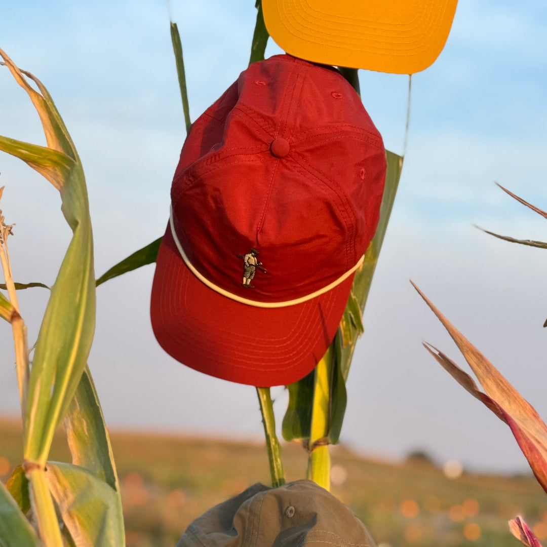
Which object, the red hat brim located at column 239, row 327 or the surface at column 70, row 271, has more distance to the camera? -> the red hat brim located at column 239, row 327
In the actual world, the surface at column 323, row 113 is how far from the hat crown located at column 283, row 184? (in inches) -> 2.6 in
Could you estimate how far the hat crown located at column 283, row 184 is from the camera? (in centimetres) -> 76.5 cm
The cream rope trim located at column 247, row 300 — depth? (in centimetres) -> 82.7 cm
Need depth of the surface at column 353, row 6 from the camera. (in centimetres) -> 79.2 cm
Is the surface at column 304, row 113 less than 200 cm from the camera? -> yep
